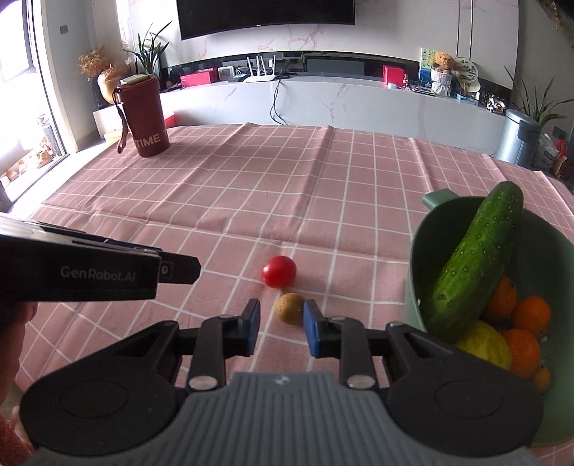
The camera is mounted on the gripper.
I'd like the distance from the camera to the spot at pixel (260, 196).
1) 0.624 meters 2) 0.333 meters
2
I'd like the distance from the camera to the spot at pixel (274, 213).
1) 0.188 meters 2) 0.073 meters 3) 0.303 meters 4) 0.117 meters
3
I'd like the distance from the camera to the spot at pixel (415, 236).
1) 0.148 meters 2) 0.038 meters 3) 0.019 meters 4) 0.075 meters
1
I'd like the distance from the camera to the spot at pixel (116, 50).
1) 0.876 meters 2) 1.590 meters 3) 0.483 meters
2
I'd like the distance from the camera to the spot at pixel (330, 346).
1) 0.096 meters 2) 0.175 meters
1
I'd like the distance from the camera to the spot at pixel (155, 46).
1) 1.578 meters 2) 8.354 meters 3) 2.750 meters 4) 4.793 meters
1
